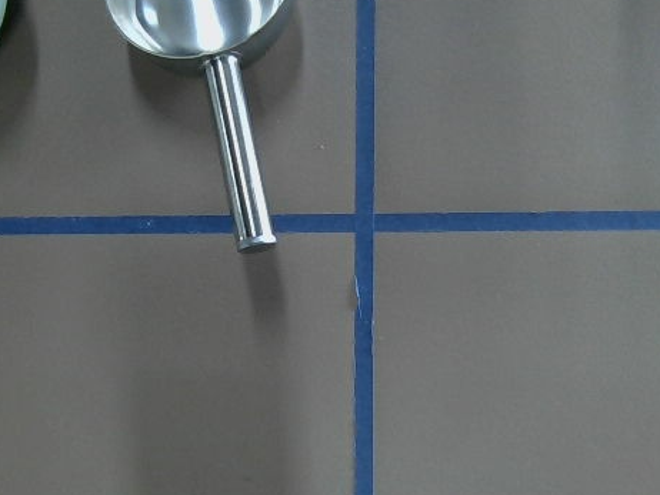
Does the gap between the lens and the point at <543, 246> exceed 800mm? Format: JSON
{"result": false}
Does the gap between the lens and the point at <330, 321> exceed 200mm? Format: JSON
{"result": true}
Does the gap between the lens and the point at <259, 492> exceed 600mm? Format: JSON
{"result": false}
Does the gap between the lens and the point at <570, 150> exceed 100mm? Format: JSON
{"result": true}
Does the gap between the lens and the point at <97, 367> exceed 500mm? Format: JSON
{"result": false}
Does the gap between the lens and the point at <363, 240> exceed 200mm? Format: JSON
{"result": true}
